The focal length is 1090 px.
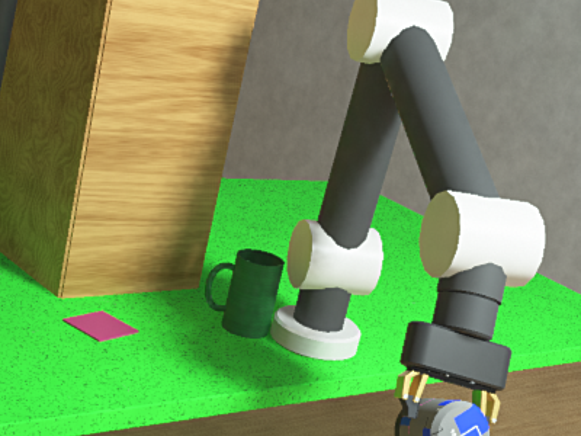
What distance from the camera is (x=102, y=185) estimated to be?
155.5cm

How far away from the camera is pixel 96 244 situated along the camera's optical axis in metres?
1.584

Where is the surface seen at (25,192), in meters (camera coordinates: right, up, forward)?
(-0.396, 0.038, 1.638)

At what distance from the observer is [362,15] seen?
146.1 centimetres

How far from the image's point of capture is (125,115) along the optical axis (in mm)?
1539

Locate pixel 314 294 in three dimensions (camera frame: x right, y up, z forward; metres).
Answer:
(0.035, -0.110, 1.571)

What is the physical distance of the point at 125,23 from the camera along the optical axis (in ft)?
4.883

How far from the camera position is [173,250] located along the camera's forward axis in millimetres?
1682

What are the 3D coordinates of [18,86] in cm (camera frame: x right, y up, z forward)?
(-40.8, 19.7, 164.7)

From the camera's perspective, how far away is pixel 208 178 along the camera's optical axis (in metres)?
1.677

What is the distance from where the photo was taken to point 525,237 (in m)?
1.235

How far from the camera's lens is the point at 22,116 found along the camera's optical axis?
1.640 meters
